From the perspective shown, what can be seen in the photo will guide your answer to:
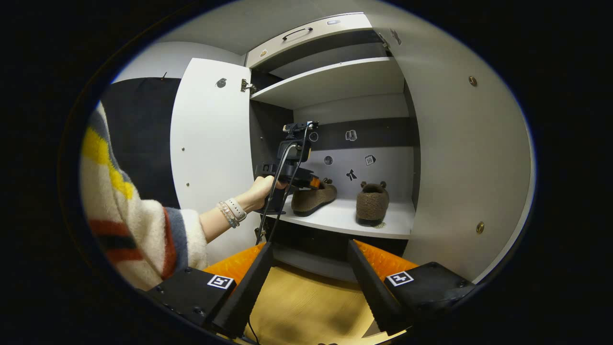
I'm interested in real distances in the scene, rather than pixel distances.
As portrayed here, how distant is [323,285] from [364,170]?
1.679 ft

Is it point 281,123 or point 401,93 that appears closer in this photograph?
point 401,93

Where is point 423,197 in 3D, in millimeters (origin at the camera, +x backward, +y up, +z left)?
(-197, -40, -191)

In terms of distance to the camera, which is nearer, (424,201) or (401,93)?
(424,201)

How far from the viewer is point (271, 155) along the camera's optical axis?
22.09 inches

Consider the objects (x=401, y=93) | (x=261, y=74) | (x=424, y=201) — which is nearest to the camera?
(x=424, y=201)

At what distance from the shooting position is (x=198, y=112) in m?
0.295

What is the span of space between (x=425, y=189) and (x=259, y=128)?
0.523m

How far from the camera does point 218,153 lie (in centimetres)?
36.6

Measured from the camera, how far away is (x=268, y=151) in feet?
1.795

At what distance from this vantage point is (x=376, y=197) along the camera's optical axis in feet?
1.080

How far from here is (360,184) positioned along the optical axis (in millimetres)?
572

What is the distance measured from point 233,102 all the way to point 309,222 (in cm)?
46.6

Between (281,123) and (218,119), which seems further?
(281,123)

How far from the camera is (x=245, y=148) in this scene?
17.62 inches

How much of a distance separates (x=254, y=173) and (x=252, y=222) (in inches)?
7.33

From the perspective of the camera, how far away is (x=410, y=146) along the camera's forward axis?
44.5 centimetres

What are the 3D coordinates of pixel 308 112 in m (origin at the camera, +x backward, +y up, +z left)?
(-0.626, 0.322, -0.003)

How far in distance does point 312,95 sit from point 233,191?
0.466 m

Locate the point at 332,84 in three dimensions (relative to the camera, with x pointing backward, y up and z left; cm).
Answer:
(-40.1, 33.4, -7.9)

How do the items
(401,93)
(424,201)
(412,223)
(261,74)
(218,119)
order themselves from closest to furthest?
(424,201), (412,223), (218,119), (401,93), (261,74)

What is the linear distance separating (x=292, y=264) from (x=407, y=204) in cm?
42.5

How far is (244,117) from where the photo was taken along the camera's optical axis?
434 millimetres
